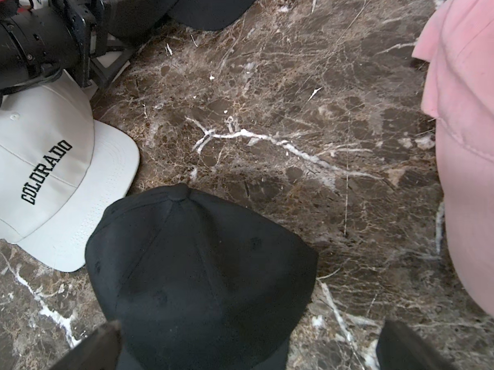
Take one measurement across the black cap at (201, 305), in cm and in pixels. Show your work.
Real size ≈ 14.2 cm
Endpoints: (100, 305), (305, 305)
Apparent size = 305 - 100 = 205 px
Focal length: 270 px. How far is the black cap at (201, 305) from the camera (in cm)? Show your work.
Depth = focal length * real size / apparent size = 270 * 14.2 / 205 = 18.7 cm
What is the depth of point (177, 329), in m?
0.17
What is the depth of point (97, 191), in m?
0.34
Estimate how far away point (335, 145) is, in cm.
25.4
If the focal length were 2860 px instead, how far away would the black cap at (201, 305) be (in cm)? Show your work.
Depth = focal length * real size / apparent size = 2860 * 14.2 / 205 = 198.1 cm
